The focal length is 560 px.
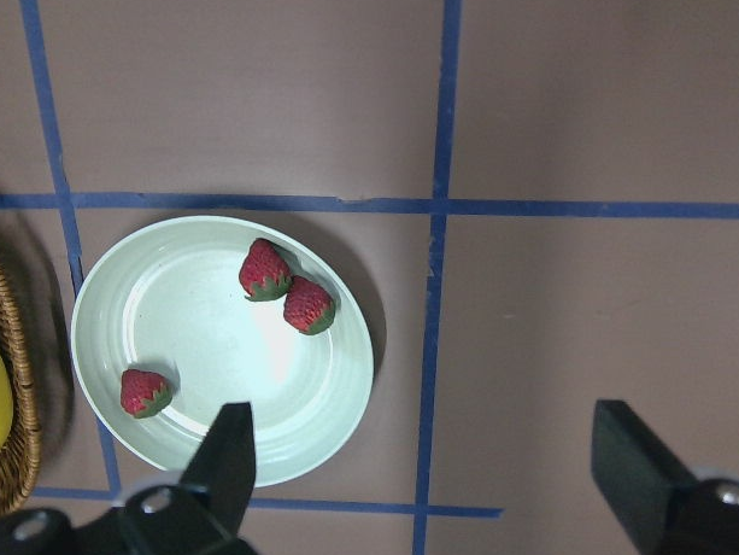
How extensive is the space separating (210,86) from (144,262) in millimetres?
116

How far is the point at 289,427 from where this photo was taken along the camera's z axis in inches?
15.62

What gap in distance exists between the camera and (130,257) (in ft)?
1.154

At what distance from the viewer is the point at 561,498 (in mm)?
415

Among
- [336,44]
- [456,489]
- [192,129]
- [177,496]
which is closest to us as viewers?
[177,496]

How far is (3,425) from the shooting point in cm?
38.6

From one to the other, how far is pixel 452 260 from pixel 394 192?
0.057 m

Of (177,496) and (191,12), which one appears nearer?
(177,496)

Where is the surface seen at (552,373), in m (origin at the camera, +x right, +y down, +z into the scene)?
(0.124, 0.065, 0.379)

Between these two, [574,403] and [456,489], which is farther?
[456,489]

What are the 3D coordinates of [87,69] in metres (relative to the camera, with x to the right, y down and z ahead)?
(-0.165, -0.122, 0.333)

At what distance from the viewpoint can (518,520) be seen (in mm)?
424

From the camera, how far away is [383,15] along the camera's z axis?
1.021 ft

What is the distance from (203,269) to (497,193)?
0.191 m

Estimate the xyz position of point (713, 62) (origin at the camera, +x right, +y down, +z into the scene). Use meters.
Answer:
(0.190, -0.119, 0.307)

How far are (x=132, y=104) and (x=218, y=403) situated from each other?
204 millimetres

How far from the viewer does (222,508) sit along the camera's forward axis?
11.7cm

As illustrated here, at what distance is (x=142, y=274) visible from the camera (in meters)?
0.364

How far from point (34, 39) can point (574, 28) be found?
30.7 centimetres

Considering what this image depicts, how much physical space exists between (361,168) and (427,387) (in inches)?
6.18

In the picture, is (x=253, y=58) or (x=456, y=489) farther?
(x=456, y=489)

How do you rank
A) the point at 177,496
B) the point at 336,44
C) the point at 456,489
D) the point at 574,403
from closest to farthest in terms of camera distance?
the point at 177,496, the point at 336,44, the point at 574,403, the point at 456,489

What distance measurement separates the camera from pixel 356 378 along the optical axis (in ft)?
1.216
